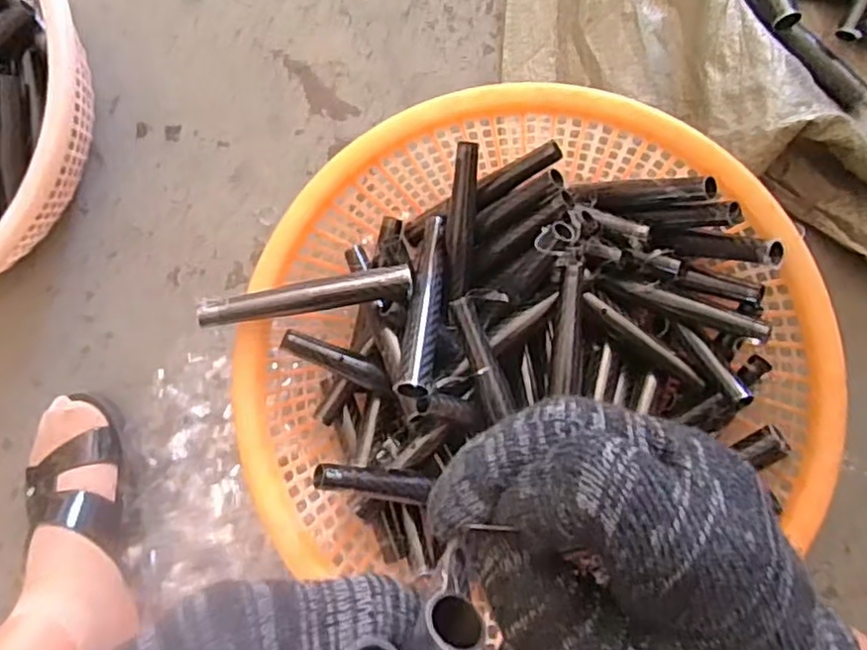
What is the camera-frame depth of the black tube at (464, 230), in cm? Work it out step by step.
Edges: (467, 141), (455, 299)
True span across the line of sight ≈ 12.5 cm
Span in pixels = √((467 − 455)² + (299 − 141)²) = 158 px
Focal length ≈ 660 px
Depth = focal length × true span / span in pixels = 660 × 12.5 / 158 = 52.2 cm
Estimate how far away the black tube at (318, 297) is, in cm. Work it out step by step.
Edges: (196, 313), (412, 279)
True span across the line of sight ≈ 15.5 cm
Span in pixels = √((412 − 196)² + (313 − 279)²) = 219 px
Depth = focal length × true span / span in pixels = 660 × 15.5 / 219 = 46.7 cm
